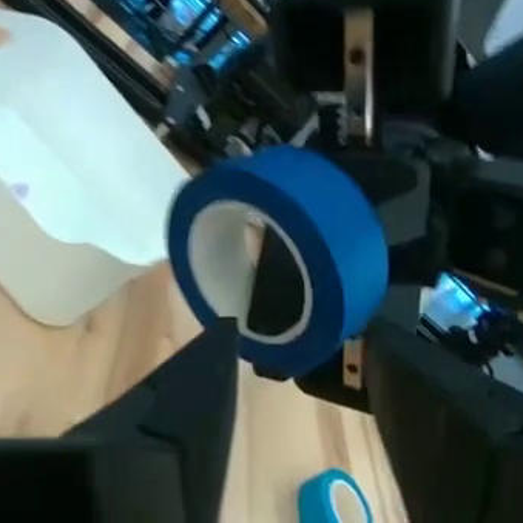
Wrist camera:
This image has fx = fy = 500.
Q: How far forward until the jaws are level with the white bin at pixel 3,122? Round it. Spell it out.
A: Thirty centimetres
Q: Which way and how far, horizontally and vertically, to line the fingers up with the white bin at pixel 3,122? Round it. Spell it out.
A: Left twenty-one centimetres and up two centimetres
Q: Determine if the end effector, advanced 5 centimetres along its pointing direction, would still be short of the blue tape roll at pixel 281,185. True or false?
A: False
